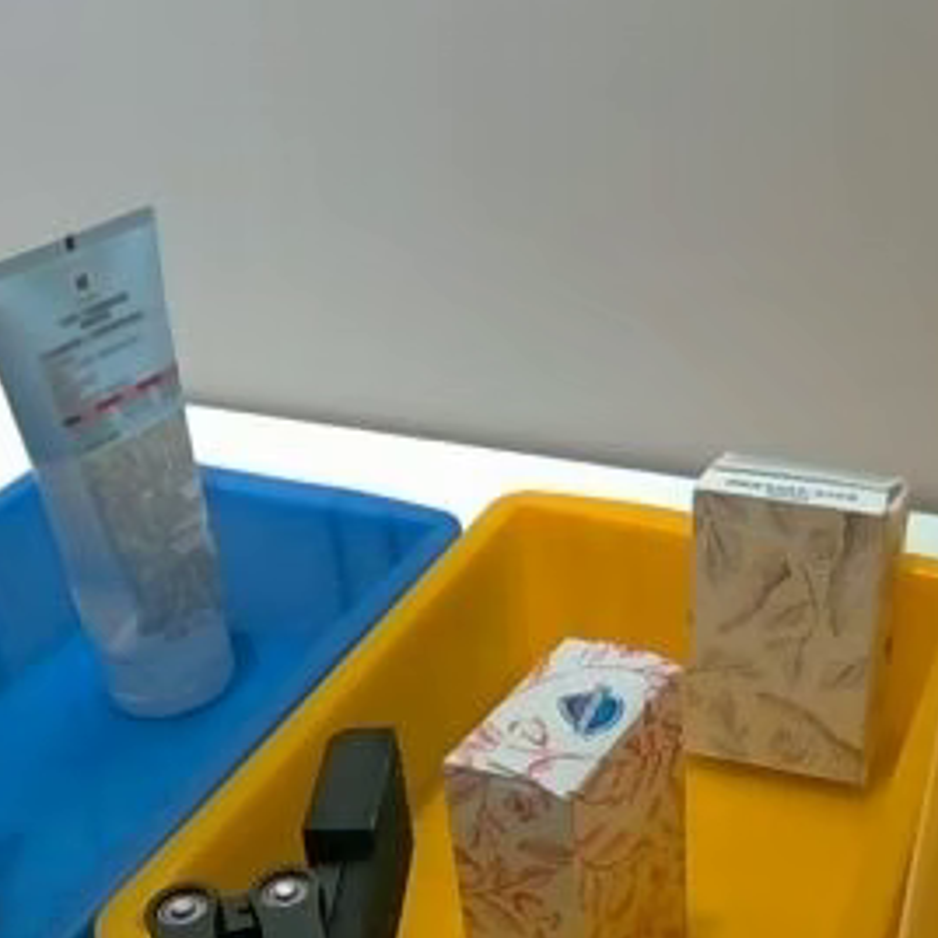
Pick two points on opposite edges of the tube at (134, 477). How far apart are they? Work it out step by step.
Real size ≈ 16.8 cm
Edge pixels: (56, 242), (208, 697)
Apparent size = √((208 − 56)² + (697 − 242)²) = 480 px
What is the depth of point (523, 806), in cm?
32.5
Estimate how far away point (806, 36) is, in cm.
55.2
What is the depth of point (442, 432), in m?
0.714
